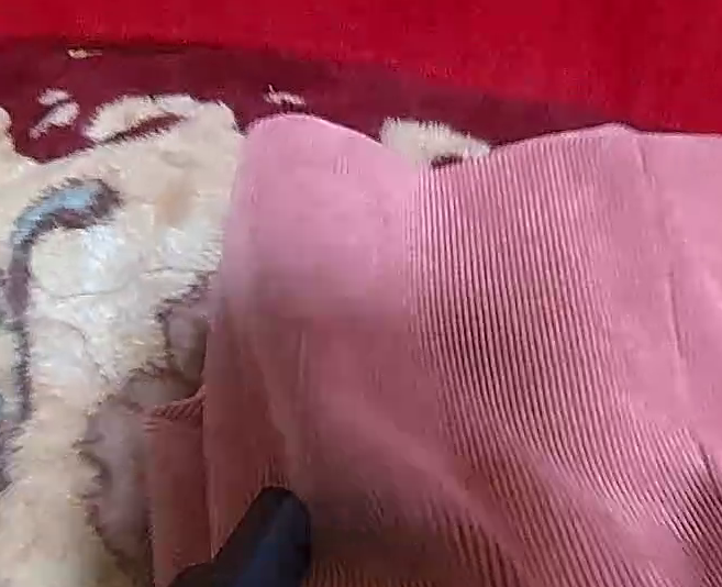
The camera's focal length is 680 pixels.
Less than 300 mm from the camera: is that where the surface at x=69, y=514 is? Yes
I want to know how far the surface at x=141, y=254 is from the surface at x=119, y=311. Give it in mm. 20 mm
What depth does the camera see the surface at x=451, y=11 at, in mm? 287 mm
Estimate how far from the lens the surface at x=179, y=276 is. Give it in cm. 18.3 cm
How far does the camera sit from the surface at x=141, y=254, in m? 0.187 m
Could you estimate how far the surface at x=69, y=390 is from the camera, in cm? 15.8 cm
